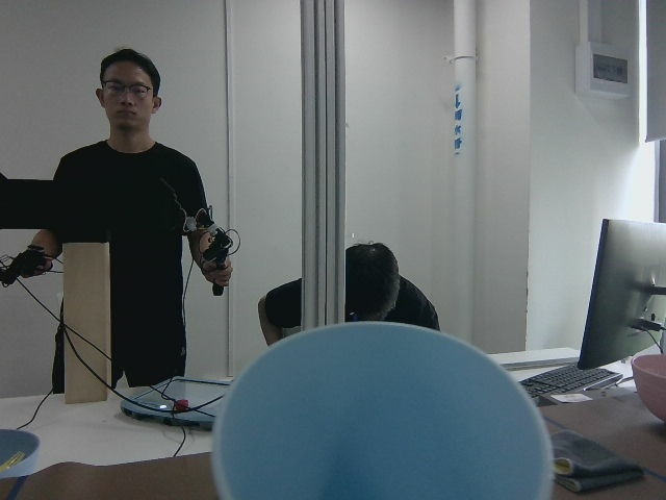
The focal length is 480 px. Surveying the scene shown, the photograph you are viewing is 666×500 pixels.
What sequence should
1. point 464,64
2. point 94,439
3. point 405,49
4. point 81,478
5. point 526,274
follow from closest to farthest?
point 81,478 → point 94,439 → point 526,274 → point 464,64 → point 405,49

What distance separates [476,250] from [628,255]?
157.9 cm

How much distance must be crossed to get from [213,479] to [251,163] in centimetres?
209.9

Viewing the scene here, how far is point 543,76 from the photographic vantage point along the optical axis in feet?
7.615

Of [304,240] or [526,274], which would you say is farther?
[526,274]

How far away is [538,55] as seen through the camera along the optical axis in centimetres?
231.2

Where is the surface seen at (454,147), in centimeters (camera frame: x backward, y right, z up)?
(-265.9, 66.3, 57.8)

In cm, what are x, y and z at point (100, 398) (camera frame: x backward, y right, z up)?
(-117.0, -56.4, -35.2)

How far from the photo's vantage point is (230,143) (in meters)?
2.503

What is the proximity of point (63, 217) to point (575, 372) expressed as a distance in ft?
4.666

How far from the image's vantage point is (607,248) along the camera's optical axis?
0.970m

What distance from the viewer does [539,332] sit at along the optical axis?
232.8 centimetres

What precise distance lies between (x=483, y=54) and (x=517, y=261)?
113.2 centimetres

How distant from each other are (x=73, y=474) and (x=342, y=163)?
55.0 centimetres

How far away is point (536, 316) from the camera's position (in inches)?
91.25

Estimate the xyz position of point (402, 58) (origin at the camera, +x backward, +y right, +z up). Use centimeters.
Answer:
(-280.2, 39.8, 112.2)

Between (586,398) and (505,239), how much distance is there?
1454 millimetres

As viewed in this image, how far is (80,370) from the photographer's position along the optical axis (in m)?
1.155

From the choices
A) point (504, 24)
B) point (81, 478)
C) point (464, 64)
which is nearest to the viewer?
point (81, 478)

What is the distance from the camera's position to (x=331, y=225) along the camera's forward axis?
0.709 m

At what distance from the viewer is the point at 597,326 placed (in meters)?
1.002

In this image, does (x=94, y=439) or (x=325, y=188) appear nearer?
(x=325, y=188)

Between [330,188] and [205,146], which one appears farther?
[205,146]
